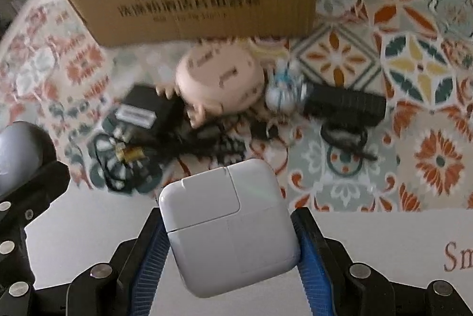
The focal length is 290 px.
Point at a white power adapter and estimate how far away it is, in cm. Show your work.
Location: (231, 237)
Opposite edges: (170, 246), (286, 208)
Size in the image = √((286 − 170)² + (246 − 208)²) = 122 px
Actual size ≈ 4.3 cm
Distance from the camera = focal length × actual size ÷ size in the image = 290 × 4.3 ÷ 122 = 10.2 cm
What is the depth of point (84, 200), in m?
0.23
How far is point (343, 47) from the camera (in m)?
0.26
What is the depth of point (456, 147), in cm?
20.6
